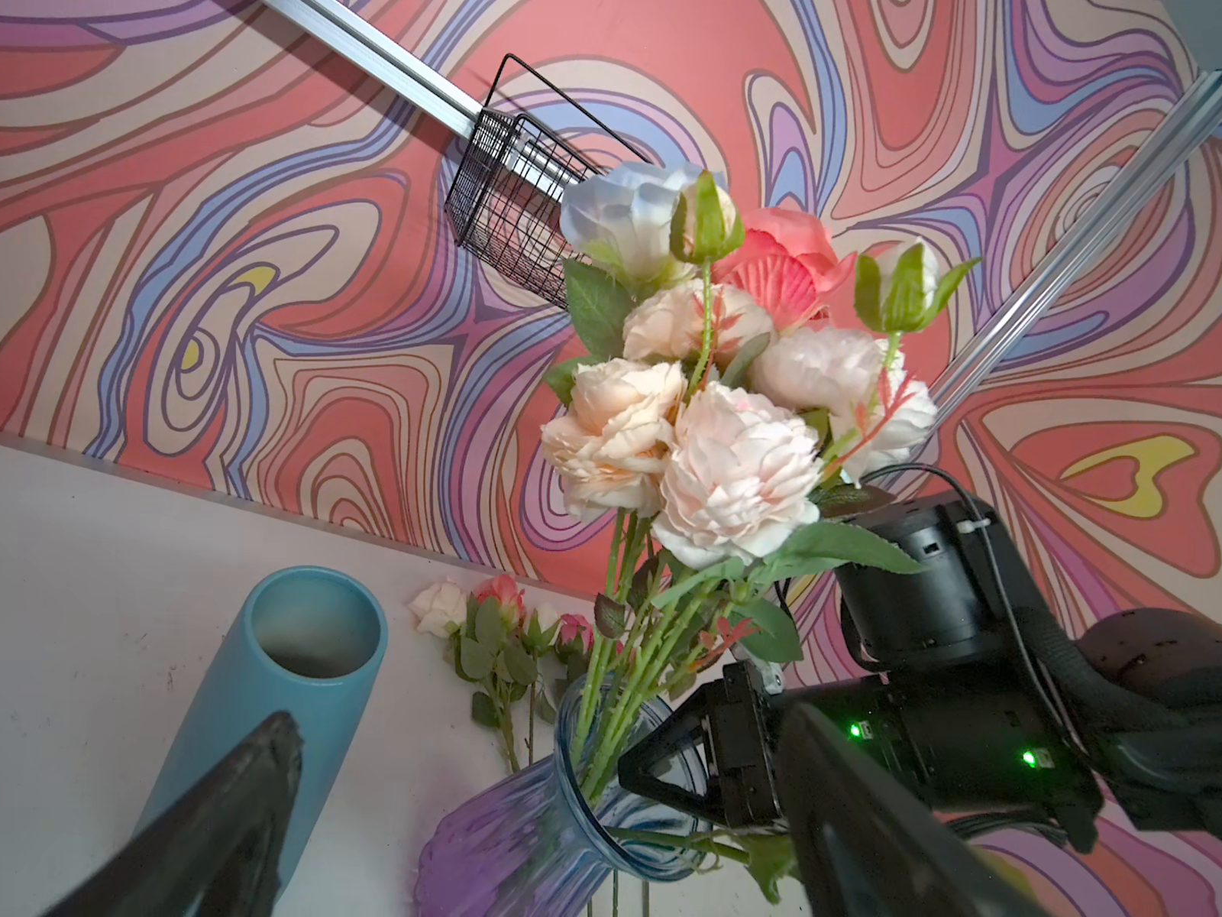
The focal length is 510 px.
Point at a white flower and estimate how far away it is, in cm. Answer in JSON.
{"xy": [741, 475], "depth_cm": 19.3}
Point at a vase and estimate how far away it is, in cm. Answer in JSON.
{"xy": [523, 851], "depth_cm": 29.6}
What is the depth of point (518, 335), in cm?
61.4
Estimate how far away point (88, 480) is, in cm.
50.8
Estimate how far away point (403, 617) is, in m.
0.580
